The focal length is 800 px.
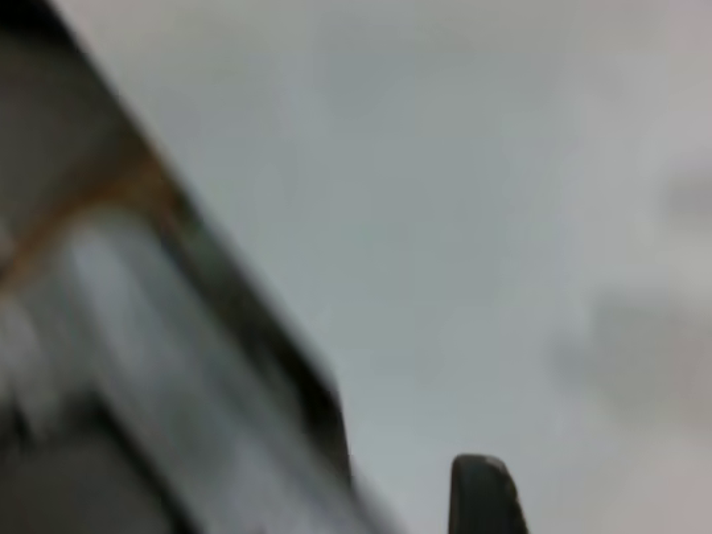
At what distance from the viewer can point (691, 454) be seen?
13.88 inches

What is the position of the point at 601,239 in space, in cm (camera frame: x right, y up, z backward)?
(10.4, 1.1, -34.9)

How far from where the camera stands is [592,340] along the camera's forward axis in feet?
1.169

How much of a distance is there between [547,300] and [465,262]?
0.040 m

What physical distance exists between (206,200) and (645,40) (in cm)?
21.3

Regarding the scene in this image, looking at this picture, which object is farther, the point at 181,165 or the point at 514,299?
the point at 181,165

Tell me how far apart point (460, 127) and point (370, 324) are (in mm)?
101

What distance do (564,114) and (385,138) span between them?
3.12 inches

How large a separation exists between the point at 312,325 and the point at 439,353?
6.5 centimetres

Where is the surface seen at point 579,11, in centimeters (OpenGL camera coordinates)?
(9.1, 10.5, -34.1)

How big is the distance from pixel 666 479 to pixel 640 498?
15mm

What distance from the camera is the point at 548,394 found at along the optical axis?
366 mm

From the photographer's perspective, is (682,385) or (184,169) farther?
(184,169)

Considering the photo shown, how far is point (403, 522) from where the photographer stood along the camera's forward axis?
399 mm

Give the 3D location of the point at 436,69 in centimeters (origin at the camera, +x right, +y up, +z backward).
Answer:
(3.5, 8.7, -36.2)

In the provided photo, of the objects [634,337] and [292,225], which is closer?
[634,337]

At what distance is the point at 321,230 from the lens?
38.9 centimetres

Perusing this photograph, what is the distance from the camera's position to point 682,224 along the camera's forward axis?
338 mm

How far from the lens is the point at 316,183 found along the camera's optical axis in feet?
1.269

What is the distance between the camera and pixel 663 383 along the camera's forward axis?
35.0 cm

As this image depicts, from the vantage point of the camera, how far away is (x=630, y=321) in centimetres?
35.0
